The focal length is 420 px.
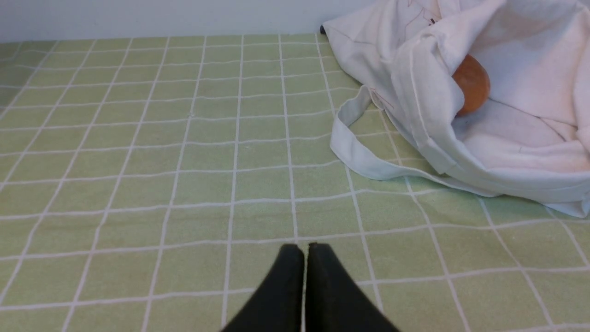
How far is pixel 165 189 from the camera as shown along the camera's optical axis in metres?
0.333

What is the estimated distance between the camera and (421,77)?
11.11 inches

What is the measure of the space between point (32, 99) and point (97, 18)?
149mm

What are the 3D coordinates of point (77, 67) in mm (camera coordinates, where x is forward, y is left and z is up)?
(484, 253, 120)

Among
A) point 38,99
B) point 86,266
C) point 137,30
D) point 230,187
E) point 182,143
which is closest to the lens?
point 86,266

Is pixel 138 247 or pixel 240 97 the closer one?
pixel 138 247

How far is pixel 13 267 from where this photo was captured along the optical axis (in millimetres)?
276

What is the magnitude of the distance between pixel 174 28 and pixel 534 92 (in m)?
0.420

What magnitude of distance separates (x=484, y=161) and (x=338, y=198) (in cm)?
12.9

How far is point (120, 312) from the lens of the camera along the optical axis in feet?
0.827

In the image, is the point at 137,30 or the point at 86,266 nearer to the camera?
the point at 86,266

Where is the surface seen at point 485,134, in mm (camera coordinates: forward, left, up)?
(365, -165, 32)

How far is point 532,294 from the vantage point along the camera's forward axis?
0.842 feet

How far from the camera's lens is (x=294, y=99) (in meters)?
0.431

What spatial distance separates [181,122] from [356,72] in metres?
0.186

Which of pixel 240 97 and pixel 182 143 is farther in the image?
pixel 240 97

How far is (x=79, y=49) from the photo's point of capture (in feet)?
1.698

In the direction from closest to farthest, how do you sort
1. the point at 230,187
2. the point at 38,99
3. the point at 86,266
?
the point at 86,266
the point at 230,187
the point at 38,99

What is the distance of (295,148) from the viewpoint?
370 mm

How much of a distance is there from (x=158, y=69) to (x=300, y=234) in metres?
0.292

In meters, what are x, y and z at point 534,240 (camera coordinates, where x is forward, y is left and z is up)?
(0.290, -0.165, -0.048)

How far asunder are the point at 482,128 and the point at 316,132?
15.1cm

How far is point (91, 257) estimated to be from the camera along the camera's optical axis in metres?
0.283
